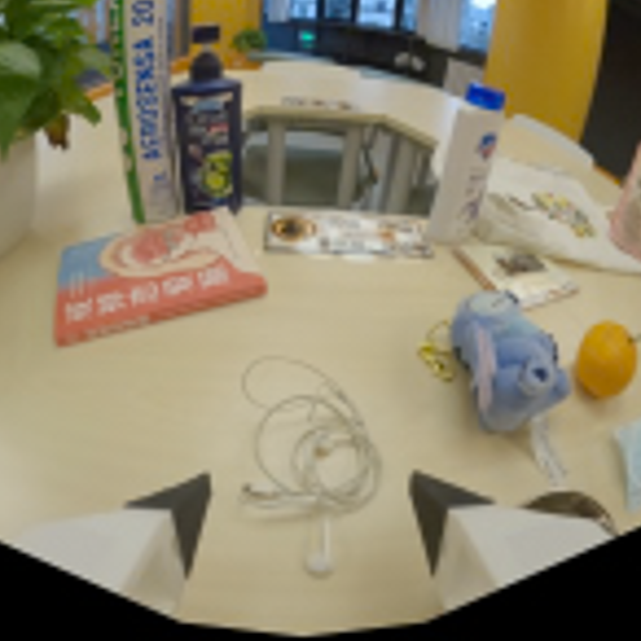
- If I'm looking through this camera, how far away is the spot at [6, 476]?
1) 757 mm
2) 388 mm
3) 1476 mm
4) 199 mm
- 4
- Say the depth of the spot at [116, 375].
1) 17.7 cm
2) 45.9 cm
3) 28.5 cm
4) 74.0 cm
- 3
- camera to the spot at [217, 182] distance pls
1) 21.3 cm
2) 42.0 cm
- 2
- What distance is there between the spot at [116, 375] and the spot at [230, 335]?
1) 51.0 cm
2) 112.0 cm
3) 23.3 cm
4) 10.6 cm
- 4
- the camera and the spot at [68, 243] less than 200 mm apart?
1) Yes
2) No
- 2
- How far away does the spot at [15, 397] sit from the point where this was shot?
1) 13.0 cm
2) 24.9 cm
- 2
